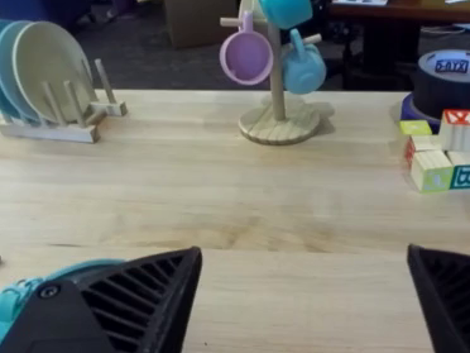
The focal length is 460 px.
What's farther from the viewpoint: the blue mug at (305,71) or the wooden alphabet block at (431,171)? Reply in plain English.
Checking the blue mug at (305,71) against the wooden alphabet block at (431,171), the farther from the camera turns out to be the blue mug.
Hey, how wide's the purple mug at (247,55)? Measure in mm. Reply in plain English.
The span of the purple mug at (247,55) from edge to edge is 54mm.
